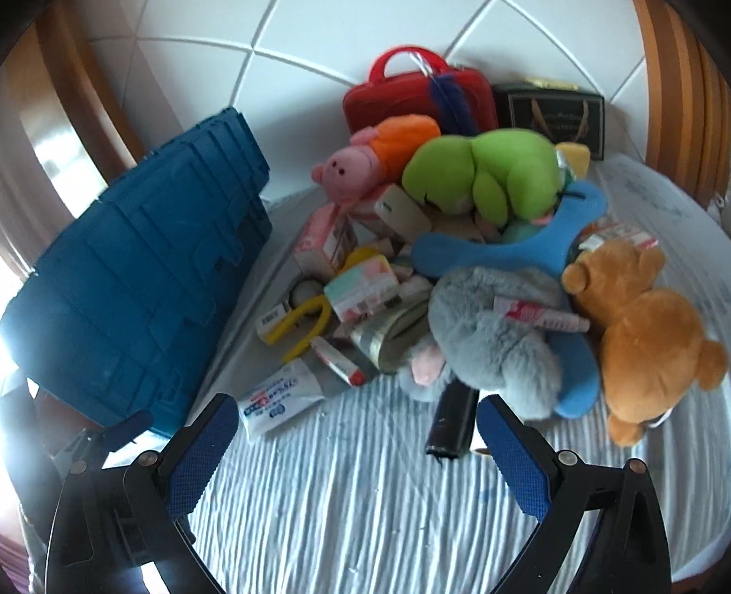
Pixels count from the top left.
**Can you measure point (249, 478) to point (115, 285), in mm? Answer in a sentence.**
Taking depth into account, point (249, 478) and point (115, 285) are 263 mm apart.

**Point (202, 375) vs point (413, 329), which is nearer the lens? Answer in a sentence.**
Looking at point (202, 375) and point (413, 329), the camera sits closer to point (413, 329).

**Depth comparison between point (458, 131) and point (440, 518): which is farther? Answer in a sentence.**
Of the two, point (458, 131) and point (440, 518), the farther is point (458, 131).

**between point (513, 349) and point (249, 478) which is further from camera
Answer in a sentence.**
Of the pair point (513, 349) and point (249, 478), the one farther out is point (249, 478).

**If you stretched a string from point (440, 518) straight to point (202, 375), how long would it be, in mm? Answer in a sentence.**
The 3D distance between point (440, 518) and point (202, 375) comes to 366 mm.

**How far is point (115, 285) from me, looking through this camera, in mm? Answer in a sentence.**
The camera is separated from point (115, 285) by 218 mm.

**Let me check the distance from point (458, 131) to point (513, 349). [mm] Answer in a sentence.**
The estimated distance from point (513, 349) to point (458, 131) is 373 mm.

